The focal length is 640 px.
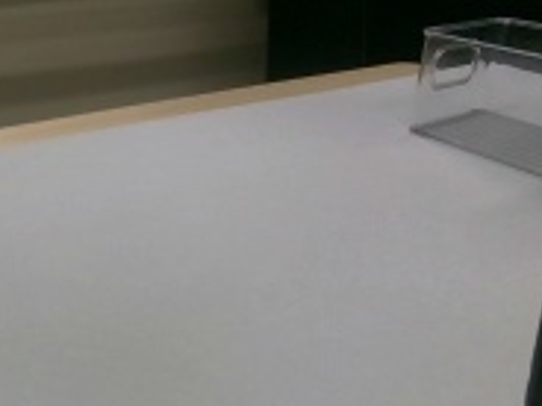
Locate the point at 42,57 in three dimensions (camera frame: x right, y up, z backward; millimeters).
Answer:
(-561, 359, -1535)

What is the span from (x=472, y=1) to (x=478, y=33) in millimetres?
751

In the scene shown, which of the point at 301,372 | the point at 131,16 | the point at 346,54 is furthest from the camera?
the point at 131,16

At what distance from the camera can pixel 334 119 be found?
1.707 feet

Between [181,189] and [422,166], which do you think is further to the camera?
[422,166]

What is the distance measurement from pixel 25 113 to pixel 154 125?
1210mm

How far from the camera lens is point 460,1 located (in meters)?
1.219

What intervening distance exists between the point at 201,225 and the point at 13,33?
1320 mm

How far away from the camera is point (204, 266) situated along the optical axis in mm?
307

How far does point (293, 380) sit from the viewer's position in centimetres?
23.8

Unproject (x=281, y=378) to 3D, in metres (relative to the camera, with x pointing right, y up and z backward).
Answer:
(0.003, -0.066, -0.239)

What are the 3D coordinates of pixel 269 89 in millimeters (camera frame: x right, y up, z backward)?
(-5, 111, -655)

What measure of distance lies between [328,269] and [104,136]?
213mm

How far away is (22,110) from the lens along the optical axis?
1.549 m

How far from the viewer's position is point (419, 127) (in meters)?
0.504

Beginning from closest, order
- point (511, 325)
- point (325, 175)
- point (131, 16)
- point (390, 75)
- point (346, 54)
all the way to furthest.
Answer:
point (511, 325)
point (325, 175)
point (390, 75)
point (346, 54)
point (131, 16)

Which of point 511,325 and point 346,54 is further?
point 346,54

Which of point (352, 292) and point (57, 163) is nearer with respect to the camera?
point (352, 292)

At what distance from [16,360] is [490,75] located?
1.232ft

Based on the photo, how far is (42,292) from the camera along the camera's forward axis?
273 millimetres

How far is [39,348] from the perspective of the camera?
0.782 ft

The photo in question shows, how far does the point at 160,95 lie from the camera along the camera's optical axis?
5.999ft

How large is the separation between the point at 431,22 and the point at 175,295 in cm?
112.5
